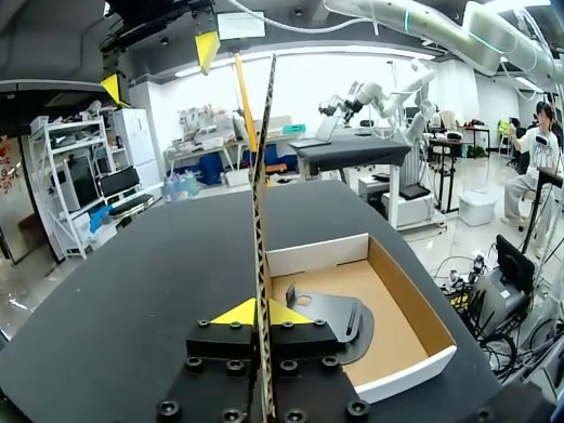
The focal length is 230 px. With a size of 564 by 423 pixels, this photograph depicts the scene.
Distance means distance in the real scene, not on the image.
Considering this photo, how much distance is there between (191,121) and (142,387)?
17.046ft

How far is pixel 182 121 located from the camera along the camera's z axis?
4.471m

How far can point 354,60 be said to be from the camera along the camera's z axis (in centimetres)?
405.5

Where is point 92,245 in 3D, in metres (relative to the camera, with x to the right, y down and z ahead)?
(-2.317, 0.403, 2.083)

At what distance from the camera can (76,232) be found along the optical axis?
1944mm

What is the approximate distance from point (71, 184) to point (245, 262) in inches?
117.02

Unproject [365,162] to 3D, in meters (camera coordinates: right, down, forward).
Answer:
(0.512, -0.298, 1.315)

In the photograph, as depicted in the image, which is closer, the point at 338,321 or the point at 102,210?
the point at 338,321

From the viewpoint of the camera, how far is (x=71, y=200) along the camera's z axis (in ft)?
6.388

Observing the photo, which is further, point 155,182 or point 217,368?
point 155,182

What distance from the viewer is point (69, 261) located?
1962 millimetres

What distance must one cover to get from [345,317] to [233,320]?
0.414 ft

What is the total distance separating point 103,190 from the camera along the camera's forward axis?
134.7 centimetres

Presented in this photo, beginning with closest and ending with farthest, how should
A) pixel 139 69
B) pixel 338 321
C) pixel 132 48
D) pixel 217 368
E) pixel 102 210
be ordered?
pixel 217 368
pixel 338 321
pixel 102 210
pixel 132 48
pixel 139 69

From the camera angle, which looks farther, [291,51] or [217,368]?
[291,51]

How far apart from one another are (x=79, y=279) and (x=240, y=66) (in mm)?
1274

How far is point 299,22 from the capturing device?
338.8 cm

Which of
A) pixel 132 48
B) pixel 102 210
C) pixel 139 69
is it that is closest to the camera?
pixel 102 210

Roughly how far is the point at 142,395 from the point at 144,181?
4.231m

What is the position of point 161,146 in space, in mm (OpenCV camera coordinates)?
(-2469, -1379, 4155)

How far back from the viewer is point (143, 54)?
3.401m

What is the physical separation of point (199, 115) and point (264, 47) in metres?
2.039

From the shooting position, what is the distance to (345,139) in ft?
5.870
